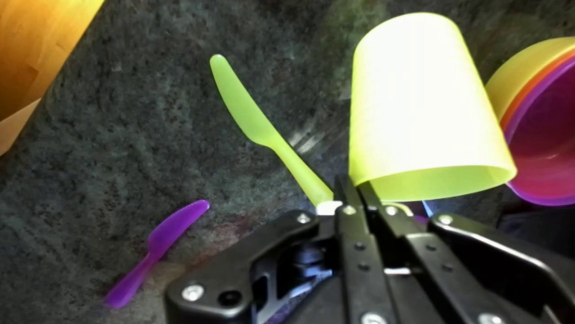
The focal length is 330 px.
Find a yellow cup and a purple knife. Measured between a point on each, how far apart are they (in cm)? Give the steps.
Yellow cup: at (417, 104), depth ~ 13.9 cm
Purple knife: at (157, 252), depth ~ 32.2 cm
Difference in the image plane ~ 21.5 cm
Depth difference = 32.2 - 13.9 = 18.3 cm
Total distance = sqrt(difference in the image plane**2 + depth difference**2) = sqrt(21.5**2 + 18.3**2) = 28.2 cm
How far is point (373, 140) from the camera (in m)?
0.148
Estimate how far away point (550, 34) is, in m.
0.240
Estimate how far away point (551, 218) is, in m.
0.328
